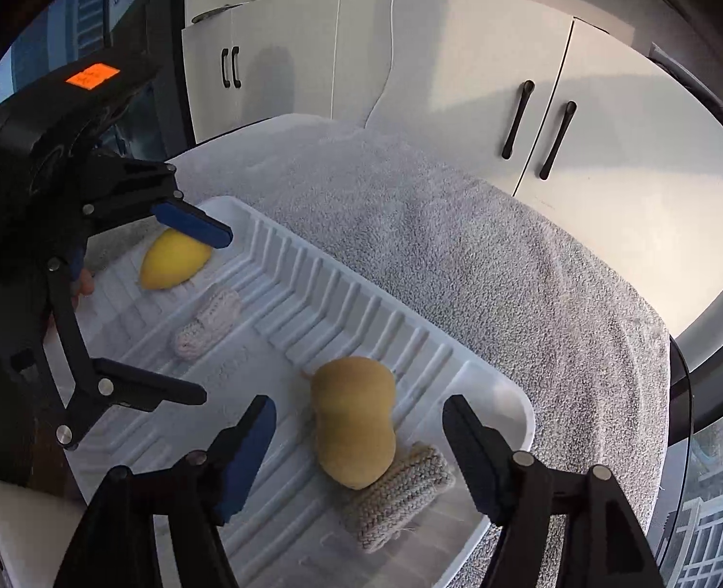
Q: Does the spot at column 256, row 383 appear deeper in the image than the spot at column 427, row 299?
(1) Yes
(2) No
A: (2) No
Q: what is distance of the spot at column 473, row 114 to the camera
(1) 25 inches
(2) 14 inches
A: (2) 14 inches
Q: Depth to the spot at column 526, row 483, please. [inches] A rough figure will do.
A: 2 inches
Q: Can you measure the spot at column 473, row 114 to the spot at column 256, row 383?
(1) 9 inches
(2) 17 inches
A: (2) 17 inches
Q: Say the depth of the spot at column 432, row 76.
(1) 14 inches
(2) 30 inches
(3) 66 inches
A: (1) 14 inches
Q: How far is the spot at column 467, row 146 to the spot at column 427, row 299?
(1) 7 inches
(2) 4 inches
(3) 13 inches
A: (3) 13 inches
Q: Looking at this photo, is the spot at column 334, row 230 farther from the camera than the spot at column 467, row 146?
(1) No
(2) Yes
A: (1) No
